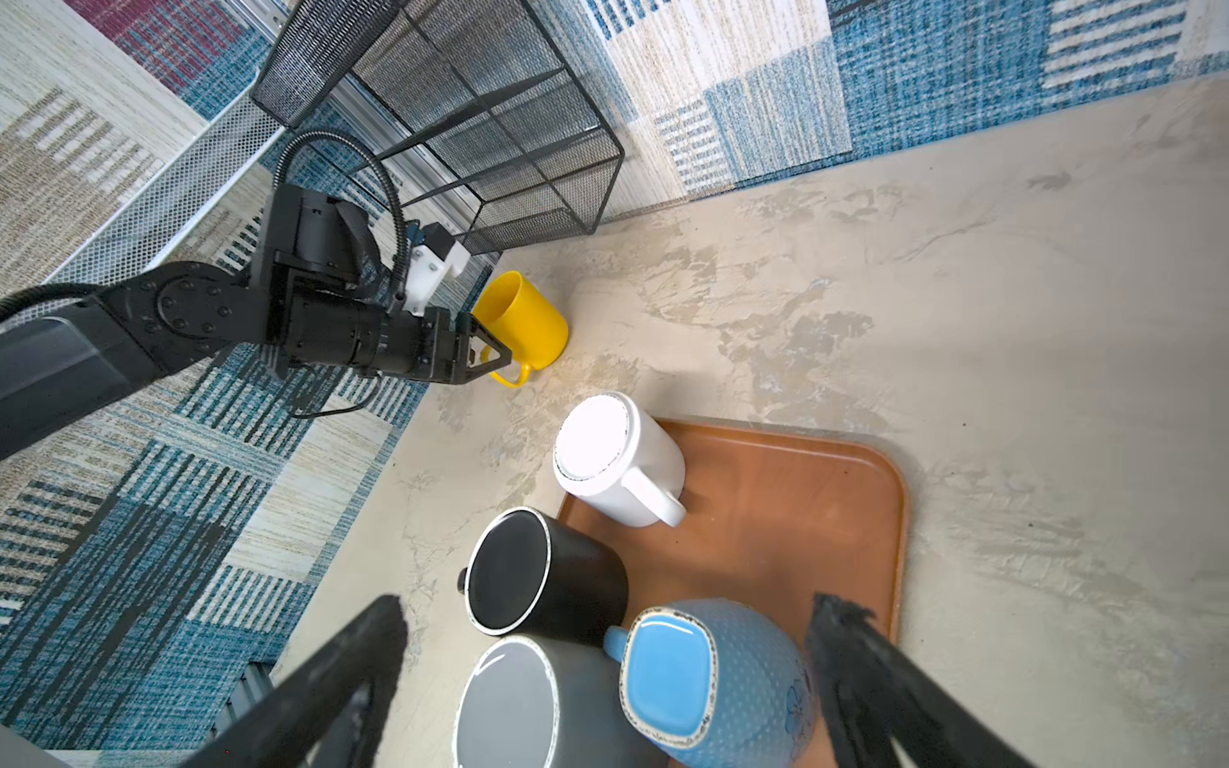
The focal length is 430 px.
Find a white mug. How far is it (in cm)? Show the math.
Pixel: (598, 432)
Edge pixels: (562, 423), (681, 494)
Apparent size = sqrt((681 - 562)^2 + (494 - 423)^2) = 139 px
True size: about 11.0 cm
Distance from the camera = focal length * true size / apparent size = 430 * 11.0 / 139 = 34.0 cm
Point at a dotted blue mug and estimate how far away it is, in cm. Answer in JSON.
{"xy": [672, 672], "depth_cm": 20.0}
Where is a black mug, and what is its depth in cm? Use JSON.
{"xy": [512, 572], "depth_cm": 29.5}
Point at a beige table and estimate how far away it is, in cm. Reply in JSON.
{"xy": [931, 265], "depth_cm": 33.6}
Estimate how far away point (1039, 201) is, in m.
0.314
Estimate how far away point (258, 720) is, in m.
0.062
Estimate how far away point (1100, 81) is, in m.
0.338
